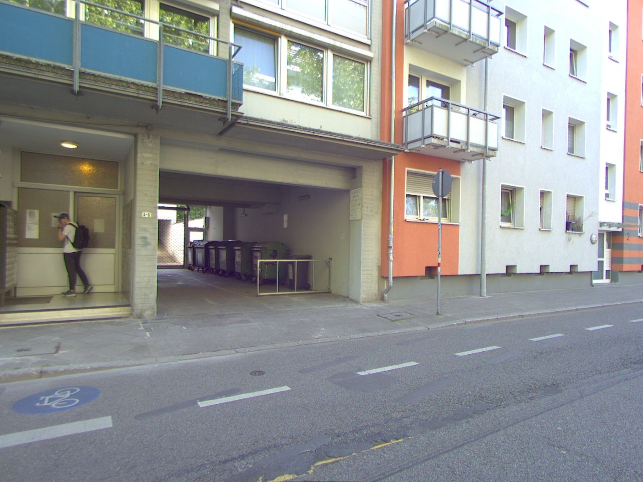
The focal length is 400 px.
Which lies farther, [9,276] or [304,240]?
[304,240]

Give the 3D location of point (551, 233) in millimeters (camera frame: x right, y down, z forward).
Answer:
(8241, -247, 14224)

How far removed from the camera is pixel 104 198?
30.6 ft

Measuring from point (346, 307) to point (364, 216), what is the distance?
7.66 ft

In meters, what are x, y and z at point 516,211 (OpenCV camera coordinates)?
(6.58, -0.95, 13.42)

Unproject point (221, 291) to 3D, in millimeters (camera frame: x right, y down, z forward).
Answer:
(-2680, 1307, 10522)

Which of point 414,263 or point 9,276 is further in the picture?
point 414,263

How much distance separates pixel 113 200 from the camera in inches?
369

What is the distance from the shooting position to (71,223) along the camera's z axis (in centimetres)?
845

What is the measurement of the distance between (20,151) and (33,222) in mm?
1508

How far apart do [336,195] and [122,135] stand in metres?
5.69

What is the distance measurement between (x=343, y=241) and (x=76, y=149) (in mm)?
6728

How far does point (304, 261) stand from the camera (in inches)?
485

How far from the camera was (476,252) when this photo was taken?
12141mm

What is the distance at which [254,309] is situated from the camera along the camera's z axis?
331 inches

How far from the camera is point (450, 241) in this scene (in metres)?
11.6

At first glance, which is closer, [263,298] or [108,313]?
[108,313]

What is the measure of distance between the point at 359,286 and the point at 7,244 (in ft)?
25.9

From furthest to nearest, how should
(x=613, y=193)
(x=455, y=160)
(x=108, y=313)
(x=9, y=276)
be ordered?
(x=613, y=193) > (x=455, y=160) > (x=9, y=276) > (x=108, y=313)

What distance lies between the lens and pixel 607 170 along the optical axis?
1674cm

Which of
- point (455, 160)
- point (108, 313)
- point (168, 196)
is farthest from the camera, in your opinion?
point (168, 196)

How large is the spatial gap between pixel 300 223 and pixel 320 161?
339 centimetres

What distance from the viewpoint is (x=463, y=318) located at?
27.9ft
